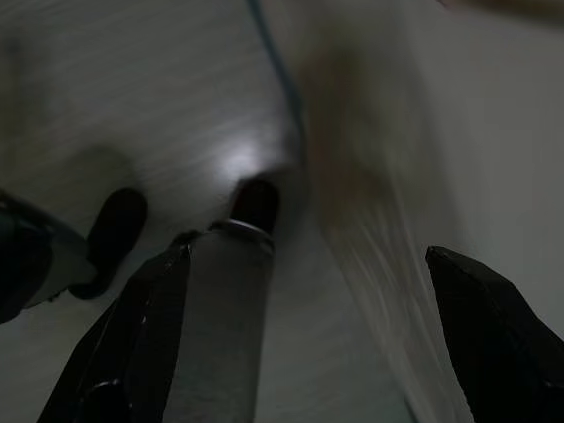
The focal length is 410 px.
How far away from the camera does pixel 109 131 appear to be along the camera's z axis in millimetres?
602

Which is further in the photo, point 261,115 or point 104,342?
point 261,115

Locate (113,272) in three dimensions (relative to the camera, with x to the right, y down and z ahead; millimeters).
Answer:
(-252, 91, 601)

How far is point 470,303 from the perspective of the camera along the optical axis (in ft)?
0.29

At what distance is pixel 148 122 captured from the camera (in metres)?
0.60

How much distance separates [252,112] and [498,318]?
1.836 feet

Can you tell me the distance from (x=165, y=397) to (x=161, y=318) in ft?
0.06

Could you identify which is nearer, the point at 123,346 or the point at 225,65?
the point at 123,346

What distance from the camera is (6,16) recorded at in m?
0.56

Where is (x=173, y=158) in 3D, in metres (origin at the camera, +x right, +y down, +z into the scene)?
(-0.165, -0.081, 0.612)

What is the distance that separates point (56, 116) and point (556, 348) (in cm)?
67.2

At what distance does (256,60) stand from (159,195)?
25.1 cm

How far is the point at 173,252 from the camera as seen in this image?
107 millimetres

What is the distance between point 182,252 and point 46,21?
622mm

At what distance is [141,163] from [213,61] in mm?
187

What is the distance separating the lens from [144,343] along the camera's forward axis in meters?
0.07

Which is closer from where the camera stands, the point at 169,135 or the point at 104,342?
the point at 104,342

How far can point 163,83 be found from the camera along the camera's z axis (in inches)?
23.32

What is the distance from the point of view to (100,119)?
1.965ft

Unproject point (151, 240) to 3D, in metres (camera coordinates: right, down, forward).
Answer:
(-0.205, 0.045, 0.634)

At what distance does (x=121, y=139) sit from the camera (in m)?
0.60
